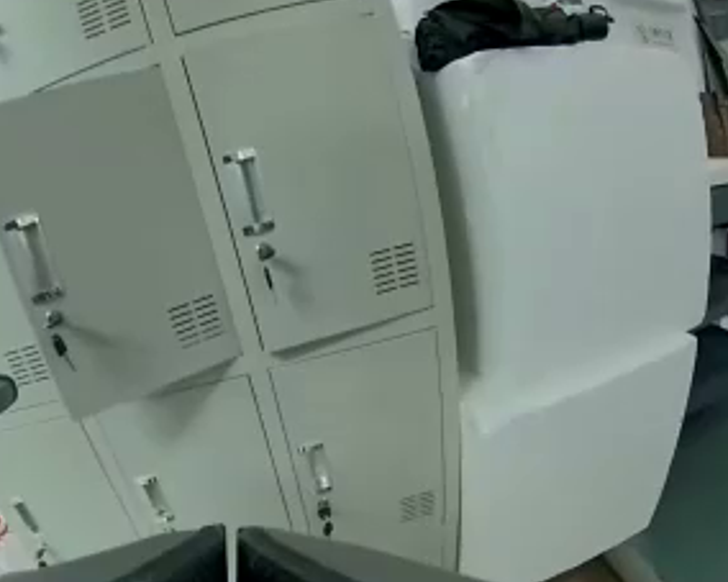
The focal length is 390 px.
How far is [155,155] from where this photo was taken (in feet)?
1.495

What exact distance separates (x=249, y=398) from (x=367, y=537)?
0.395m

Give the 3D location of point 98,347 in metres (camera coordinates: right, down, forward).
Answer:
(-0.337, 0.070, 0.415)

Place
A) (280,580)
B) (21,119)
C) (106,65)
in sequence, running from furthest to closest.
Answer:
(106,65)
(21,119)
(280,580)

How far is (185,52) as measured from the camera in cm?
44.3

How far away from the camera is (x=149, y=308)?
0.466m

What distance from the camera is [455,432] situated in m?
0.693

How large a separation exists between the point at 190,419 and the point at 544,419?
58.2cm

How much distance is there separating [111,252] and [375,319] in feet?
1.276

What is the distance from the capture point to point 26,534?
483 millimetres

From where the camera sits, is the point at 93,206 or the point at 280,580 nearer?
the point at 280,580

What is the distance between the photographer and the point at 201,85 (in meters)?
0.457

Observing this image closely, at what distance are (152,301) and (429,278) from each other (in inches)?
16.06

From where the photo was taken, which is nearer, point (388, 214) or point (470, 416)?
point (388, 214)

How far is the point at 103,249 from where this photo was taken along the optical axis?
0.421 meters

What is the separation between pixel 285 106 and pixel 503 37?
0.314 m

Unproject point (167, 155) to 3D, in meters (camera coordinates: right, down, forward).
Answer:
(-0.250, -0.191, 0.462)

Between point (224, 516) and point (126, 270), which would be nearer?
point (126, 270)

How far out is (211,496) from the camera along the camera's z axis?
0.583 m

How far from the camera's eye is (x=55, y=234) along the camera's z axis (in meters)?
0.372

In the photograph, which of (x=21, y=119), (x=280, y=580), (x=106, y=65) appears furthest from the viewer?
(x=106, y=65)

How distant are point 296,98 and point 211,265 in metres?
0.257

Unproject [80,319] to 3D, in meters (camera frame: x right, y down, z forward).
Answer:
(-0.351, 0.030, 0.397)
